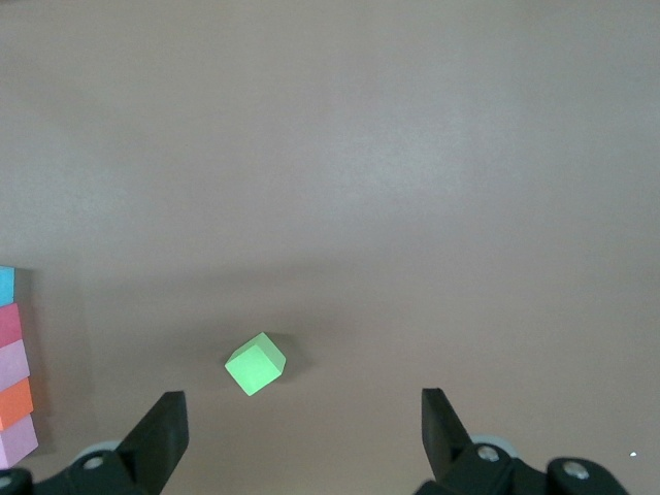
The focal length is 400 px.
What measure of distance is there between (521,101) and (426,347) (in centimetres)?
40.0

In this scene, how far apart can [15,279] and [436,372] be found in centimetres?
69.0

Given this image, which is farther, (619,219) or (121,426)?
(121,426)

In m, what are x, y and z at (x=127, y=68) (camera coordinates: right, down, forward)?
(-0.309, -0.272, 0.595)

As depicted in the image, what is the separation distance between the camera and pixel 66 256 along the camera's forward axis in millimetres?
627

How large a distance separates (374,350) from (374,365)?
2.6 centimetres

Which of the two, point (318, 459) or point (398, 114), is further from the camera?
point (318, 459)

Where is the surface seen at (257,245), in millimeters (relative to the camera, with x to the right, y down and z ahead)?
(-117, -5, 620)

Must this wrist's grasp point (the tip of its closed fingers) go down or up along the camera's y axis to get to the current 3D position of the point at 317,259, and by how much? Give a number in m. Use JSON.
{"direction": "up", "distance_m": 0.044}

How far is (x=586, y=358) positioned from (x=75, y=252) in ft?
2.717

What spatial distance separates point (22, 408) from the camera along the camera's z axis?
0.633 meters

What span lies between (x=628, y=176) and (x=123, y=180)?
771mm

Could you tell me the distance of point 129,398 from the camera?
2.138ft

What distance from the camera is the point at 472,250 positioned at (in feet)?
2.017

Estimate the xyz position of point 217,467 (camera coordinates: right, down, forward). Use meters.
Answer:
(-0.193, 0.366, 0.662)

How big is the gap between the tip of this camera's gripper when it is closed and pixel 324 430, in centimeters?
54.3

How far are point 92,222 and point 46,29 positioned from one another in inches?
11.49

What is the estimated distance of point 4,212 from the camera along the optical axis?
62.2cm

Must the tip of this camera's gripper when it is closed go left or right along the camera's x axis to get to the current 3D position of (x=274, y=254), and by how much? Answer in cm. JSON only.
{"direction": "left", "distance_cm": 7.9}

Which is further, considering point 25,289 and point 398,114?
point 25,289

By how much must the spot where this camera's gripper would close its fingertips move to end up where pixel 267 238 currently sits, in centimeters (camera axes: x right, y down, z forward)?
(-8.9, -7.6, 45.5)

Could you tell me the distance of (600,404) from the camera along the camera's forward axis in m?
0.638

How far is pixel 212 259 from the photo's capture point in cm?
62.4

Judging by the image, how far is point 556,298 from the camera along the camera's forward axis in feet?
2.035

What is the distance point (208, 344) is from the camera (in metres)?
0.639
